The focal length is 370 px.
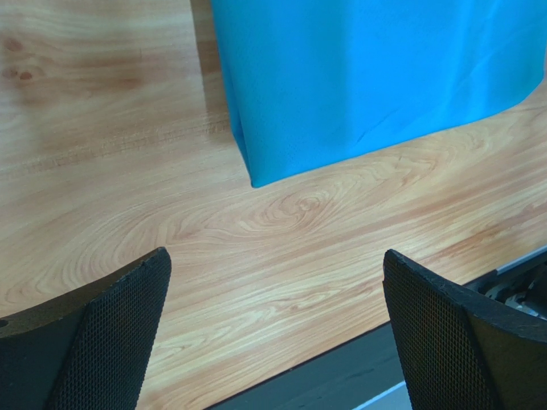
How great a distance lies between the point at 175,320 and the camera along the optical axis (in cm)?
24.1

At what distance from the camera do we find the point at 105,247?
0.20 metres

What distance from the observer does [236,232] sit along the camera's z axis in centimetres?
22.9

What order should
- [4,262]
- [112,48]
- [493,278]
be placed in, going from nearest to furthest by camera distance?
[112,48] → [4,262] → [493,278]

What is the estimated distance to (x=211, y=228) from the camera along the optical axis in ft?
0.72

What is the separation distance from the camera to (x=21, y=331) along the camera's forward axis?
2.63 inches

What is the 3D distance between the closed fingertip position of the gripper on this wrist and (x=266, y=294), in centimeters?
12.7

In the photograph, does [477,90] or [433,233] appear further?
[433,233]

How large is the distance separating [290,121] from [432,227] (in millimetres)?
202

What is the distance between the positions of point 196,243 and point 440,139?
189mm

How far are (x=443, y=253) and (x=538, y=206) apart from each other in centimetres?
13.6

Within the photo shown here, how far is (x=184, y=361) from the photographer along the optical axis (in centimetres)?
26.4

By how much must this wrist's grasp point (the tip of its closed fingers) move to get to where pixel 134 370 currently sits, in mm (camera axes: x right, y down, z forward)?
(-43, 30, -37)

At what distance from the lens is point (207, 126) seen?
0.19 meters

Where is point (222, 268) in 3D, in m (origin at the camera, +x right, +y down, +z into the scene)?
(-0.033, 0.041, 0.238)

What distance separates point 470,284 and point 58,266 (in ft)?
1.28

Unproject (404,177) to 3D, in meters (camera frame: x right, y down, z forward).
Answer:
(0.097, -0.020, 0.273)

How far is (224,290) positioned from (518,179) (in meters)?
0.29

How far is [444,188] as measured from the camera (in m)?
0.30

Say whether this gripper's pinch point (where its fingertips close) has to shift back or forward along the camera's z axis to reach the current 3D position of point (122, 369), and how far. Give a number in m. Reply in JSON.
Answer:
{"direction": "back", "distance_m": 0.046}

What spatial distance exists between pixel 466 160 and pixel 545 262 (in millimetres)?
245

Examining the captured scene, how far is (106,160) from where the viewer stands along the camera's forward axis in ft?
0.58

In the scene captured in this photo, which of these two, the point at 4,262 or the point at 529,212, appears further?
the point at 529,212

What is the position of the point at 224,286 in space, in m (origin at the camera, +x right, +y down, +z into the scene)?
(-0.033, 0.055, 0.246)

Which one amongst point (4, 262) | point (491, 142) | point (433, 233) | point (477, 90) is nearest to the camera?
point (4, 262)

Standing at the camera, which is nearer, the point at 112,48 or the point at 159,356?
the point at 112,48

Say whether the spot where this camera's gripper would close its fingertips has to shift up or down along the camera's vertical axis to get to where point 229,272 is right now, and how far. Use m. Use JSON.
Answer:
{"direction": "down", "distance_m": 0.024}
